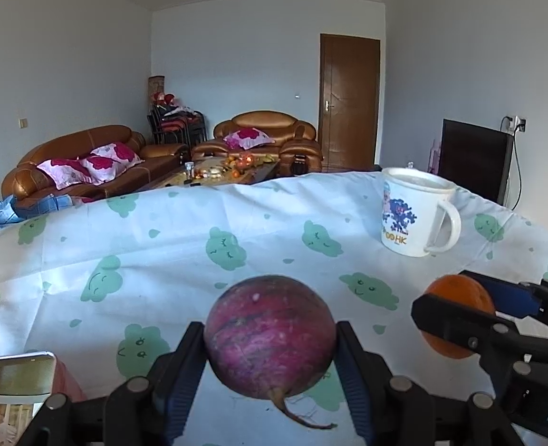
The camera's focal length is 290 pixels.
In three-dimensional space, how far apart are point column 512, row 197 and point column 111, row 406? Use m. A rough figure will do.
1.65
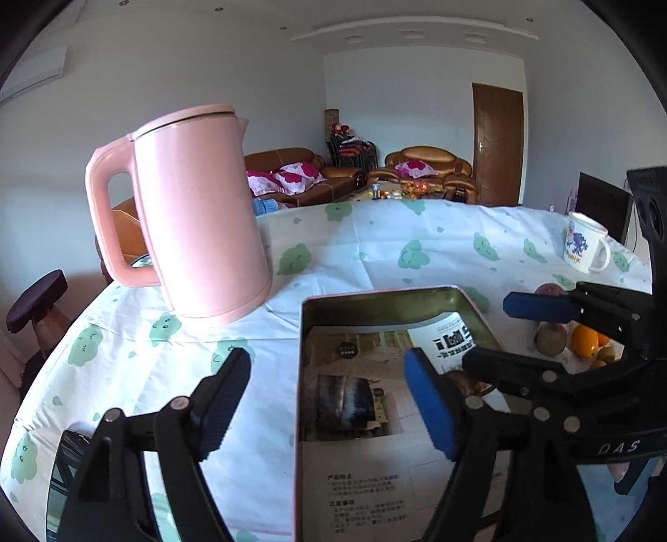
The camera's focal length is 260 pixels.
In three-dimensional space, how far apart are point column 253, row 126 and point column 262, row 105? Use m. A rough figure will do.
0.38
